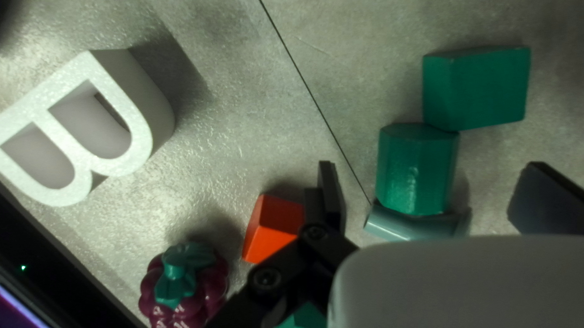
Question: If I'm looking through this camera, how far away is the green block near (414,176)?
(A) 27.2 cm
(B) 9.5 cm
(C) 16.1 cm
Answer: C

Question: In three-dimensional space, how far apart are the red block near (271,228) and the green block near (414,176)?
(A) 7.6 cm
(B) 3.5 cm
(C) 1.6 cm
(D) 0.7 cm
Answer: A

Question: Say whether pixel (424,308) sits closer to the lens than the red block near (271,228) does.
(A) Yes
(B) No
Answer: A

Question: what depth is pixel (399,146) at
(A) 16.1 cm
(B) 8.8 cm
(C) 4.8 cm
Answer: A

